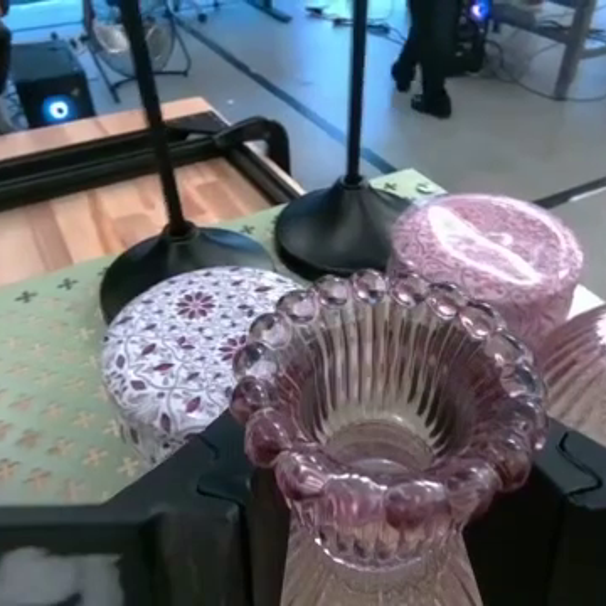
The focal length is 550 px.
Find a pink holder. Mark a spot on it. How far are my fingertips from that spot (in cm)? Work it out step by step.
Where the fingertips would meet: at (376, 393), depth: about 10.9 cm
Pink holder: at (485, 243), depth: about 17.5 cm
Ahead = object depth - fingertip depth = 17.5 - 10.9 = 6.6 cm
Right of the fingertips: about 4.1 cm
Down from the fingertips: about -3.7 cm
Total distance = sqrt(ahead^2 + right^2 + down^2) = sqrt(6.6^2 + 4.1^2 + (-3.7)^2) = 8.6 cm
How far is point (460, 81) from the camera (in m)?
3.138
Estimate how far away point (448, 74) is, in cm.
314.0
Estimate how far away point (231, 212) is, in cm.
52.1
